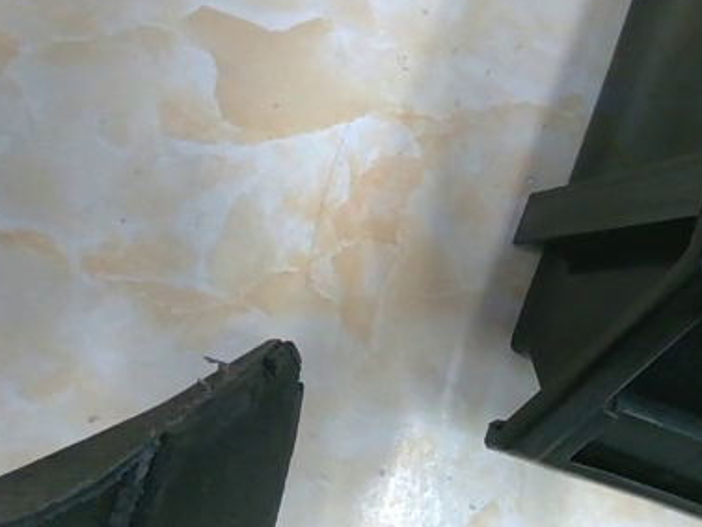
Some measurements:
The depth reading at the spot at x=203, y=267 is 18 cm.
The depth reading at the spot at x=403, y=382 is 19 cm.
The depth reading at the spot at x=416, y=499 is 19 cm.
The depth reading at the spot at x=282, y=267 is 19 cm.
